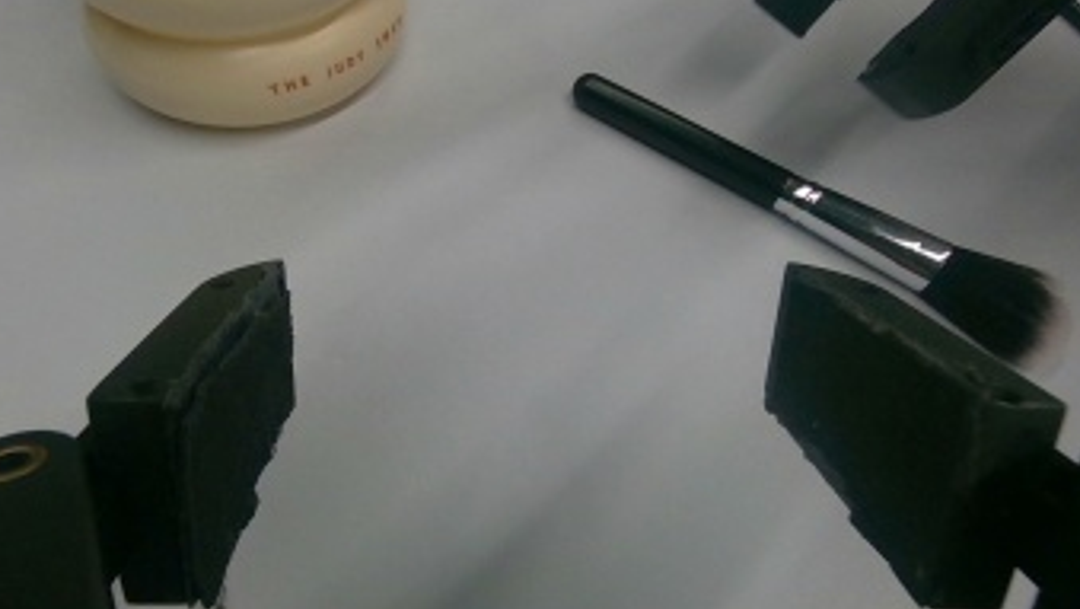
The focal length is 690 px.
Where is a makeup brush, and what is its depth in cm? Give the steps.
Location: (989, 294)
Edge pixels: (575, 91), (1048, 328)
Apparent size = √((1048 - 575)² + (328 - 91)²) = 529 px
True size ≈ 14.8 cm
Depth = focal length · true size / apparent size = 690 · 14.8 / 529 = 19.3 cm
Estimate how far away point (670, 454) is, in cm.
16.7
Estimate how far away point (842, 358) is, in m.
0.086
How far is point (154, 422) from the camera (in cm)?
6.5
